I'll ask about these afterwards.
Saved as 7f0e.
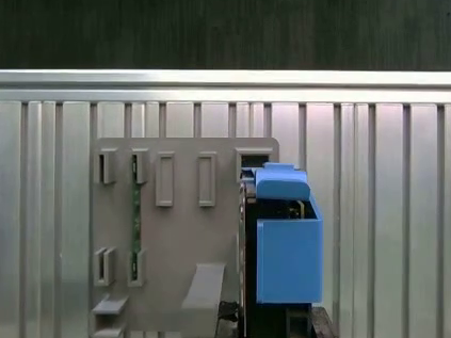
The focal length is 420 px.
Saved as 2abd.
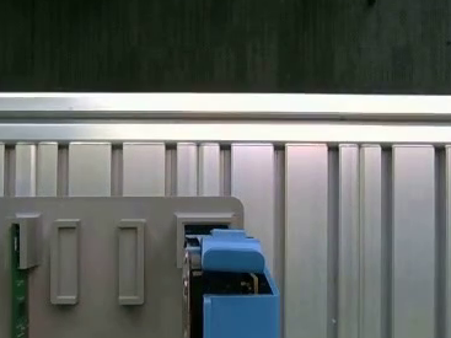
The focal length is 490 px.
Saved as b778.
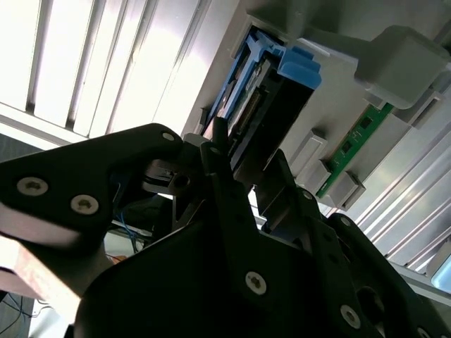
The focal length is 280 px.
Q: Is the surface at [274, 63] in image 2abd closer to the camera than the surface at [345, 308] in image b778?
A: No
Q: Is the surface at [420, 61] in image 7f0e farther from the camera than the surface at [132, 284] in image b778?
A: Yes
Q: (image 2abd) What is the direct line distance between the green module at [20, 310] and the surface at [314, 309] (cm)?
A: 21 centimeters
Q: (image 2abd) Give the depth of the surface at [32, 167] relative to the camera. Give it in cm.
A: 34 centimeters
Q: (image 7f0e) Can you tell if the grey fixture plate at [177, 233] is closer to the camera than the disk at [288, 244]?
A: No
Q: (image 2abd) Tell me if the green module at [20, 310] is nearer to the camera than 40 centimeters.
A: Yes
